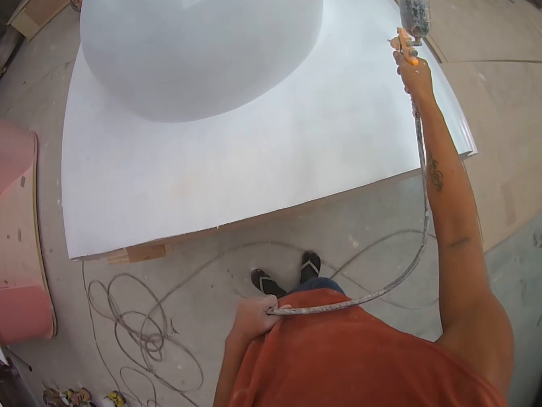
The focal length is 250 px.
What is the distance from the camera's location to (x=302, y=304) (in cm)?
56.3

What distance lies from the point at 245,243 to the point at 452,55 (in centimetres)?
220.0

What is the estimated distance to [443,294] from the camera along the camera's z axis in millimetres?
264

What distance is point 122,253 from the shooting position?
0.781 m

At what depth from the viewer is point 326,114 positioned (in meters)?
0.642

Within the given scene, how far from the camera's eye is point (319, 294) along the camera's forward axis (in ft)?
1.996

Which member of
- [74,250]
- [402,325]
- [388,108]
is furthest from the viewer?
[402,325]

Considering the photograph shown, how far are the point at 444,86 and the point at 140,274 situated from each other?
1997 millimetres

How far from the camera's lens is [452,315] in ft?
0.691

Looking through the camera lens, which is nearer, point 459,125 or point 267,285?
point 459,125

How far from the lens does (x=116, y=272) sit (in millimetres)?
1564

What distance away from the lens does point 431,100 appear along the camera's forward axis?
36.6 centimetres

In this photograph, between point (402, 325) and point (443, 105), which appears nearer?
point (443, 105)

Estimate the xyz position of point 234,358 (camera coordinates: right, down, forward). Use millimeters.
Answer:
(-79, 324, 440)

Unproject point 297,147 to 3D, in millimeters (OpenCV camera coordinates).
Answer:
(68, -146, 633)

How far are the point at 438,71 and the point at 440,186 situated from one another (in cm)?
64.2

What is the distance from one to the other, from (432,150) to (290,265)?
1143mm

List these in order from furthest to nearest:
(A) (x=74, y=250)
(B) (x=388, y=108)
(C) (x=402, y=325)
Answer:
(C) (x=402, y=325), (A) (x=74, y=250), (B) (x=388, y=108)

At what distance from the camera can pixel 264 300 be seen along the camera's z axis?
0.502 metres

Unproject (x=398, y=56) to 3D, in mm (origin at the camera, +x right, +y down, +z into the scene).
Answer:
(278, -316, 415)

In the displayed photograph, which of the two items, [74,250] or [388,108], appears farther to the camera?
[74,250]

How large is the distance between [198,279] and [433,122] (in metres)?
1.512

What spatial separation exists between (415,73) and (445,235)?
315 mm
